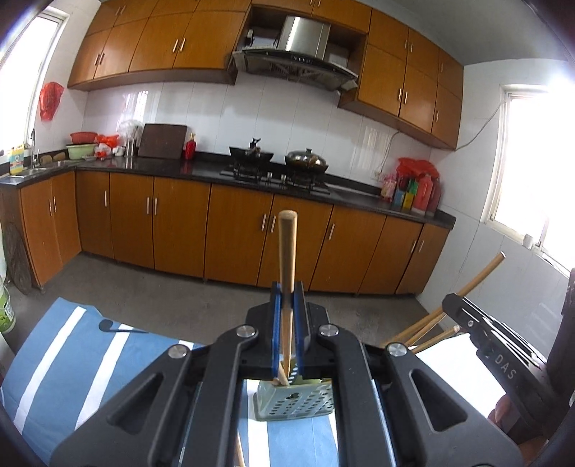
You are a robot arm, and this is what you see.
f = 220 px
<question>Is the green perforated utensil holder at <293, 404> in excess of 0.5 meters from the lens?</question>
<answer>no</answer>
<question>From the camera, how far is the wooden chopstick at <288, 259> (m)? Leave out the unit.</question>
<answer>0.098</answer>
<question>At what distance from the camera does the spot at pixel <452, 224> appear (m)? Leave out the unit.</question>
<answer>1.499</answer>
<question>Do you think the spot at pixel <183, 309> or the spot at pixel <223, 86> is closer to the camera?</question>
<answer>spot at pixel <183, 309></answer>
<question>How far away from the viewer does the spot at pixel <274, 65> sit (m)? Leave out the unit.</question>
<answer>1.190</answer>
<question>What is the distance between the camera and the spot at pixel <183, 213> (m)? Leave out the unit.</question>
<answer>1.233</answer>
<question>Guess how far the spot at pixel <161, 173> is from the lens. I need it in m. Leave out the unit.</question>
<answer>1.124</answer>
